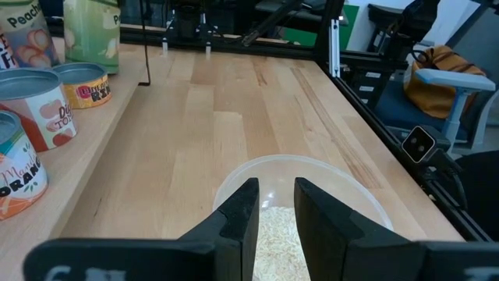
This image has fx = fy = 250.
lateral move to align with the tomato can at pixel (33, 98): Left: 195 millimeters.
the mixed fruit can at pixel (83, 75) in-plane TCP correction: Left: 210 millimeters, up: 30 millimeters.
finger-to-green-label can at pixel (90, 15) gap: 340 millimeters.
the tomato can at pixel (33, 98) up/down offset (gripper frame): Up: 19 millimeters.
forward distance from the jaw tips along the tool axis to the tomato can at pixel (33, 98): 114 millimeters.
